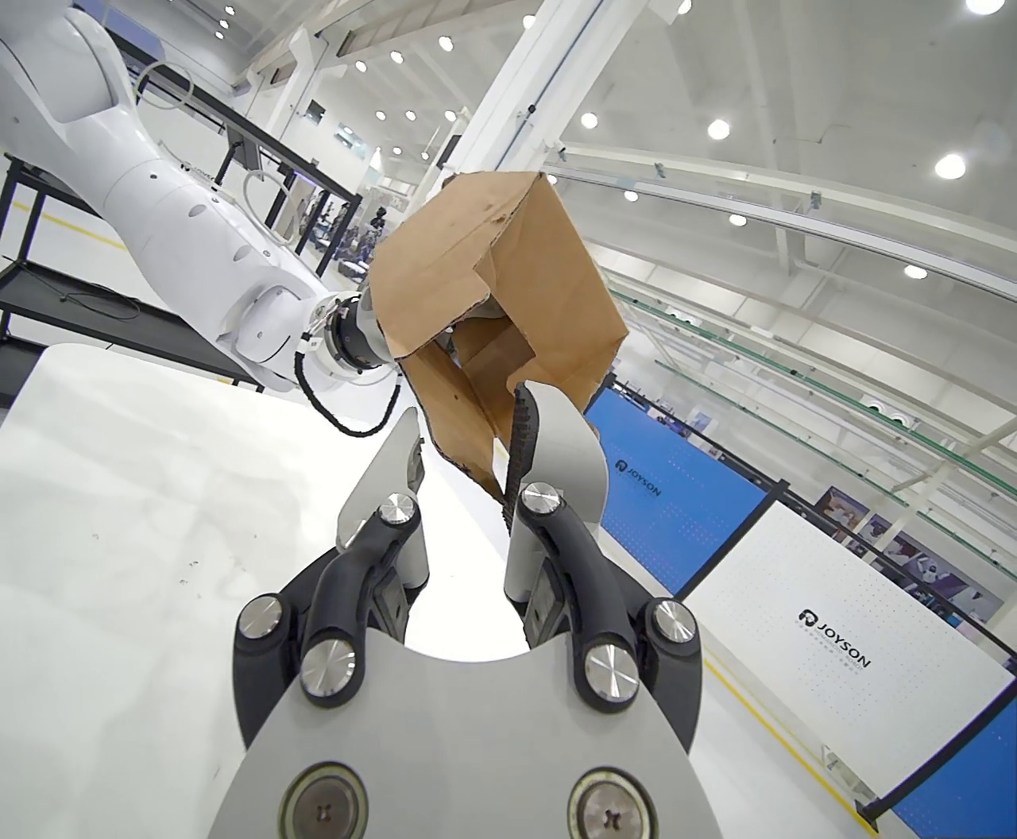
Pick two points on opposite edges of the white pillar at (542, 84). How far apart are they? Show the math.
Physical span ≈ 83.6 cm
Edges: (505, 62), (578, 107)
Apparent span = √((578 − 505)² + (107 − 62)²) = 86 px
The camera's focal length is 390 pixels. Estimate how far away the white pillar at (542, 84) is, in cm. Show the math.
Distance = focal length × physical span / apparent span = 390 × 83.6 / 86 = 379.1 cm
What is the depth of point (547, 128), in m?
3.801
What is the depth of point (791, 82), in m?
3.109
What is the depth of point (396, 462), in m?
0.114
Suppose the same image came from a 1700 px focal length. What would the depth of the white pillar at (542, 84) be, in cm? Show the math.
Distance = focal length × physical span / apparent span = 1700 × 83.6 / 86 = 1652.6 cm
